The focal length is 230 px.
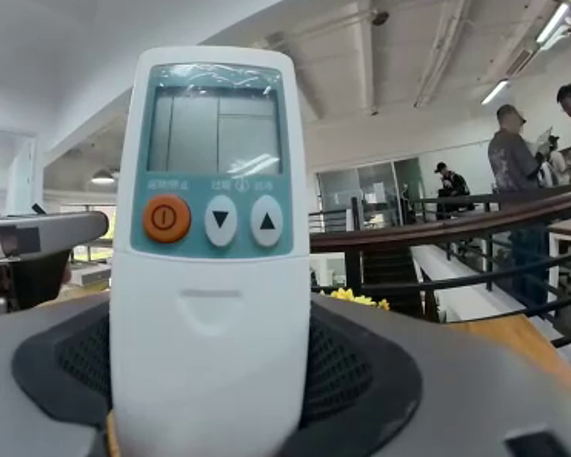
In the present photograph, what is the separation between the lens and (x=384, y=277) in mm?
5330

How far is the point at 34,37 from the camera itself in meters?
1.19

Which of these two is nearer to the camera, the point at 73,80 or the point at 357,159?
the point at 73,80

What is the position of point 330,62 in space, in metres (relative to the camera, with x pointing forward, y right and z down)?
(3.885, 1.046, -3.076)

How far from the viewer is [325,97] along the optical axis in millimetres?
5393

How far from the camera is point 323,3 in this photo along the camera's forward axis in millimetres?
953

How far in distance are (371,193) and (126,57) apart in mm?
7328

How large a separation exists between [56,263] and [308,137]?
738.8 cm

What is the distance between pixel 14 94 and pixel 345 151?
7.59m

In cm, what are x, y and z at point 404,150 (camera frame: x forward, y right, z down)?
(640.1, 343.7, -203.8)

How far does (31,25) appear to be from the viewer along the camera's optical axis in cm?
100.9

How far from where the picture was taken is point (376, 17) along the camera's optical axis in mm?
1865

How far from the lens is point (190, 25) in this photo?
1092 mm

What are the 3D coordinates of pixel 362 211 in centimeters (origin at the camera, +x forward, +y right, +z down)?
(707.6, 226.1, -44.8)

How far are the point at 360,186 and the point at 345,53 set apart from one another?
441.0cm

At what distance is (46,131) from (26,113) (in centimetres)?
40.2

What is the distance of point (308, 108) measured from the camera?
218.28 inches

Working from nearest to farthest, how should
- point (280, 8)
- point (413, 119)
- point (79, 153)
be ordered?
1. point (280, 8)
2. point (79, 153)
3. point (413, 119)

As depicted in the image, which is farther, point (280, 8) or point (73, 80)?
point (73, 80)

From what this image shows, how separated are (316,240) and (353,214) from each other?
5295 mm

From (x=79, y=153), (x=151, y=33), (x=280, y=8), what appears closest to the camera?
(x=280, y=8)

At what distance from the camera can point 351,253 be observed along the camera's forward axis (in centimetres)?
100.5

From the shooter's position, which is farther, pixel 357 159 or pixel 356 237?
pixel 357 159
